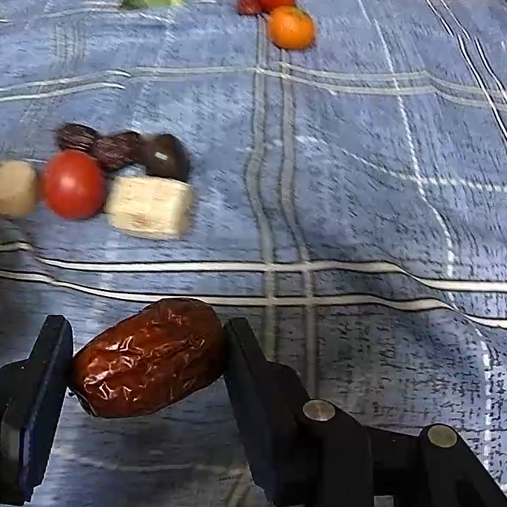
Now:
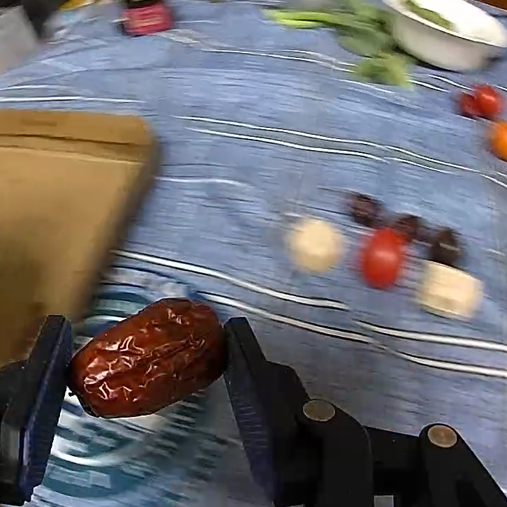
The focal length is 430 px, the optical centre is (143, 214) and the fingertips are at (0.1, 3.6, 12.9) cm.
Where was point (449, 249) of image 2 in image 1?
[166, 159]
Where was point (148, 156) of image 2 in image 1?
out of view
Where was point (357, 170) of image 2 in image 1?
[93, 101]
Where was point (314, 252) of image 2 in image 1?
[4, 195]
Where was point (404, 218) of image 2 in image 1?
[118, 136]
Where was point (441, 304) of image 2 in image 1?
[140, 224]
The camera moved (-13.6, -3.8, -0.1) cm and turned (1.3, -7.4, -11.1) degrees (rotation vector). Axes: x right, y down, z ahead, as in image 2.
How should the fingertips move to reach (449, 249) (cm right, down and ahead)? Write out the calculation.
Match in image 1: (166, 159)
Lens distortion: too large to triangulate
Depth ≈ 19.8 cm
Right of the camera ≈ 17.4 cm
Down from the camera ≈ 2.0 cm
From the fingertips = (right, down, depth) - fingertips = (17.4, 2.0, 19.8) - (0.1, 3.6, 12.9) = (17.3, -1.6, 6.9) cm
Is that point where the fingertips would close? no
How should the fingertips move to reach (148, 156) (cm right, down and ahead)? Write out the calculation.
Match in image 1: out of view, so can't triangulate
Depth ≈ 29.2 cm
Right of the camera = (x - centre x) × depth / focal length = (148 - 143) × 29.2 / 430 = 0.3 cm
Down from the camera = (y - centre y) × depth / focal length = (156 - 214) × 29.2 / 430 = -3.9 cm
From the fingertips = (right, down, depth) - fingertips = (0.3, -3.9, 29.2) - (0.1, 3.6, 12.9) = (0.2, -7.5, 16.3) cm
Is that point where the fingertips would close? no
